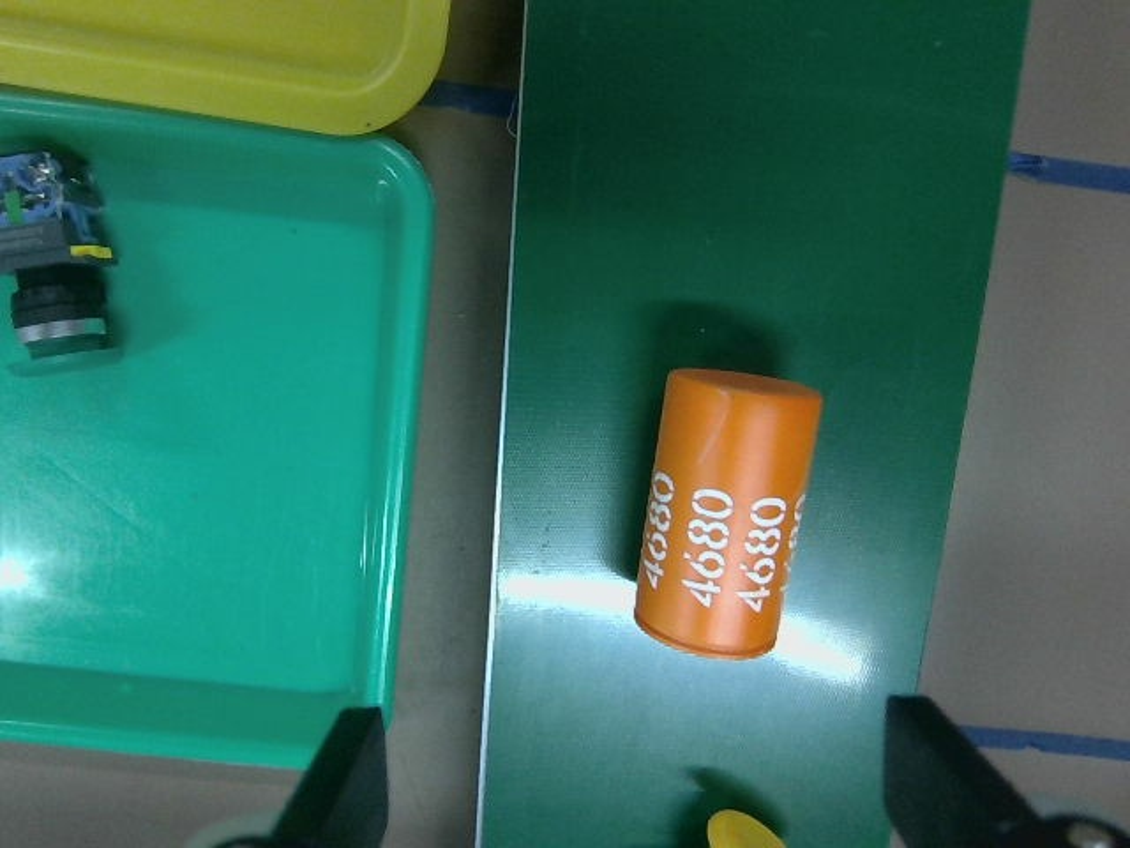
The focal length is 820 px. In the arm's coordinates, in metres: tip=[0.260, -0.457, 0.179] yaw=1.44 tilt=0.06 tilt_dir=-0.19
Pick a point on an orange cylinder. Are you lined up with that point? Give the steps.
Orange cylinder: at (735, 449)
Spot straight below the gripper: (606, 549)
Offset right in the image: about 0.034 m
Offset up in the image: about 0.042 m
Image right, in the arm's axes = (cos(yaw), sin(yaw)) = (cos(1.44), sin(1.44)) = (0.130, 0.991)
Image up, in the arm's axes = (-sin(yaw), cos(yaw)) = (-0.991, 0.130)
Move = offset right * image right + offset up * image up = 0.034 * (0.130, 0.991) + 0.042 * (-0.991, 0.130) = (-0.037, 0.039) m
Goal = tip + move = (0.260, -0.457) + (-0.037, 0.039) = (0.223, -0.418) m
Length of the move = sqrt((-0.037)^2 + 0.039^2) = 0.054 m
Lined up (within 0.02 m)? 0.054 >= 0.02, so no
